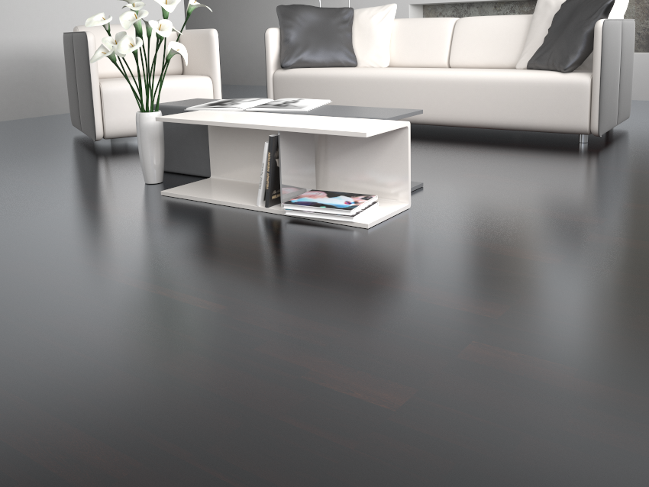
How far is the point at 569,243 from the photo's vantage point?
6.48ft

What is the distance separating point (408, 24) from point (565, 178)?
2.22 metres

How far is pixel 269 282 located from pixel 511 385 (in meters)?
0.73

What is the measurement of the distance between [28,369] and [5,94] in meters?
4.47

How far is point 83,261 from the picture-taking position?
198cm

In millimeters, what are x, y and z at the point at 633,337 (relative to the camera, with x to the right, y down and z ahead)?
(634, 192, 1399)

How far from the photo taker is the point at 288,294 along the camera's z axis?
1.69m

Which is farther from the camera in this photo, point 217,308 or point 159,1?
point 159,1

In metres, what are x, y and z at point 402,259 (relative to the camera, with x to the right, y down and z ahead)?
(0.22, 0.04, 1.89)

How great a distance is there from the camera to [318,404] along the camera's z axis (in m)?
1.21

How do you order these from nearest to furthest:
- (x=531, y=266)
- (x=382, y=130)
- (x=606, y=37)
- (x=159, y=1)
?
(x=531, y=266), (x=382, y=130), (x=159, y=1), (x=606, y=37)

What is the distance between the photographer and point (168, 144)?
3086 millimetres

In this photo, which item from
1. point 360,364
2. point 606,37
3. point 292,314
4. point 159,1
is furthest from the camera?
point 606,37

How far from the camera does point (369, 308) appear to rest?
159 centimetres

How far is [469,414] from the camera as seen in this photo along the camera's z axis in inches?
45.8

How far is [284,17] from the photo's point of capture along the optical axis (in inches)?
177

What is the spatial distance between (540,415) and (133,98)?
3.19 m

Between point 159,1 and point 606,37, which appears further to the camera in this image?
point 606,37

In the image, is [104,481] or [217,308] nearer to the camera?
[104,481]

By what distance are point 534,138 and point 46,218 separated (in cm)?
259

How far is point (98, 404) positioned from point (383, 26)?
12.7 feet

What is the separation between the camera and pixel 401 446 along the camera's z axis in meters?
1.09

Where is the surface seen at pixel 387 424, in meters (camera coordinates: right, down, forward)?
(0.10, 0.29, 1.15)
